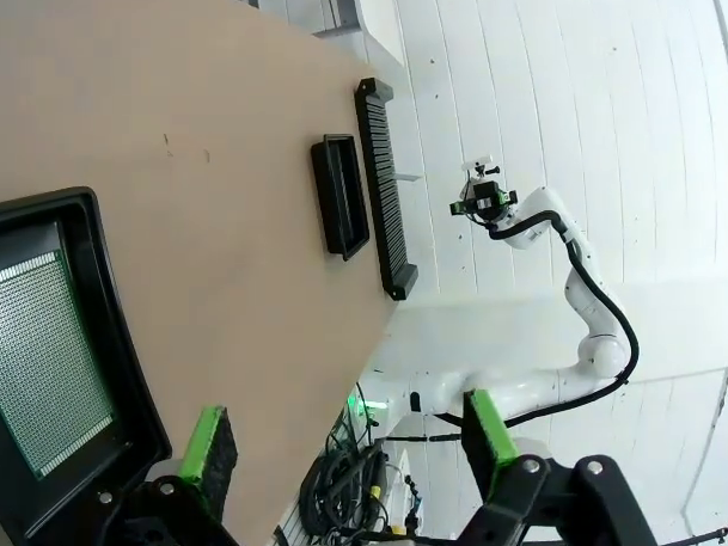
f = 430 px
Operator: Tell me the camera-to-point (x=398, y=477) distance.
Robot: About 1.27 metres
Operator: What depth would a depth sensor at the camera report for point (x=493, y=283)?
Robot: About 2.10 metres
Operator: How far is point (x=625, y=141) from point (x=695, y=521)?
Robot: About 2.68 metres
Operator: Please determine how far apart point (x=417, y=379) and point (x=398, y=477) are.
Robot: About 0.40 metres
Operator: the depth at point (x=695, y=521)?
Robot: About 2.06 metres
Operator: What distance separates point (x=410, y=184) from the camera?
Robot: About 2.07 metres
